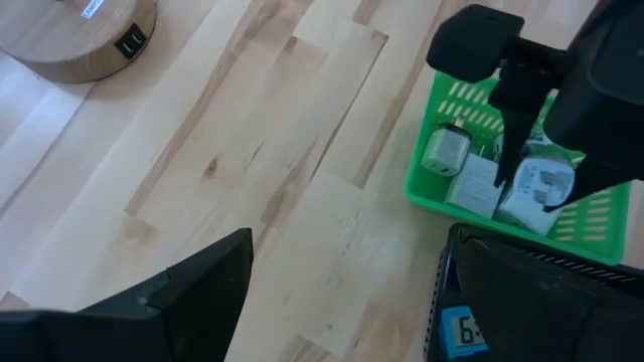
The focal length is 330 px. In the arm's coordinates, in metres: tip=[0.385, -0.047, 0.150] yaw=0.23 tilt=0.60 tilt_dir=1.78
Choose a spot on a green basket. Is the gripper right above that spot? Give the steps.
Green basket: at (587, 234)
Spot straight below the gripper: (335, 257)
Offset right in the image ≈ 0.186 m
Offset up in the image ≈ 0.015 m
Image right, in the arm's axes = (cos(yaw), sin(yaw)) = (cos(0.23), sin(0.23)) = (0.974, 0.228)
Image up, in the arm's axes = (-sin(yaw), cos(yaw)) = (-0.228, 0.974)
Move = offset right × image right + offset up × image up = 0.186 × (0.974, 0.228) + 0.015 × (-0.228, 0.974) = (0.178, 0.057) m
Goal = tip + move = (0.385, -0.047) + (0.178, 0.057) = (0.563, 0.010) m
Length of the move = √(0.178² + 0.057²) = 0.187 m
Lined up (within 0.02 m)? 0.187 ≥ 0.02, so no
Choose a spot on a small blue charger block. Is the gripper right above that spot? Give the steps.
Small blue charger block: at (461, 337)
Spot straight below the gripper: (335, 257)
Offset right in the image ≈ 0.093 m
Offset up in the image ≈ -0.059 m
Image right, in the arm's axes = (cos(yaw), sin(yaw)) = (cos(0.23), sin(0.23)) = (0.974, 0.228)
Image up, in the arm's axes = (-sin(yaw), cos(yaw)) = (-0.228, 0.974)
Move = offset right × image right + offset up × image up = 0.093 × (0.974, 0.228) + (-0.059) × (-0.228, 0.974) = (0.104, -0.036) m
Goal = tip + move = (0.385, -0.047) + (0.104, -0.036) = (0.489, -0.083) m
Length of the move = √(0.104² + (-0.036)²) = 0.110 m
Lined up (within 0.02 m)? 0.110 ≥ 0.02, so no
